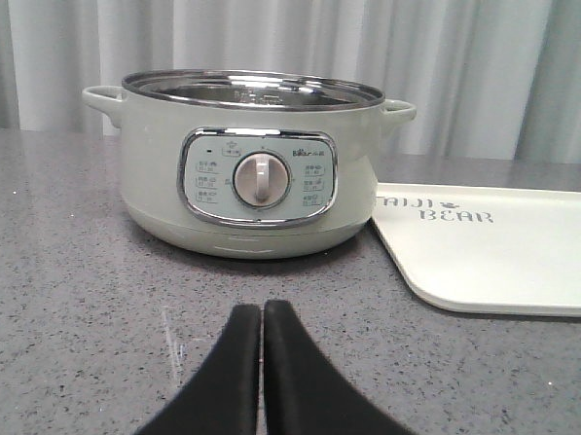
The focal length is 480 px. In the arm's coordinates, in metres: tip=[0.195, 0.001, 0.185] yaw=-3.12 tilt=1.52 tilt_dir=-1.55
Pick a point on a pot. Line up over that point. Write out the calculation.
Pot: at (255, 162)
Going straight down, the gripper lands: below the image
Gap right in the image ~ 0.003 m
Gap up in the image ~ 0.223 m
Image right, in the arm's axes = (cos(yaw), sin(yaw)) = (cos(-3.12), sin(-3.12)) = (-1.000, -0.022)
Image up, in the arm's axes = (-sin(yaw), cos(yaw)) = (0.022, -1.000)
Move = gap right * image right + gap up * image up = 0.003 * (-1.000, -0.022) + 0.223 * (0.022, -1.000) = (0.002, -0.223) m
New position = tip + move = (0.195, 0.001) + (0.002, -0.223) = (0.197, -0.222) m
Length of the move = sqrt(0.002**2 + (-0.223)**2) = 0.223 m
Lined up to begin with (within 0.02 m)? 0.223 >= 0.02, so no
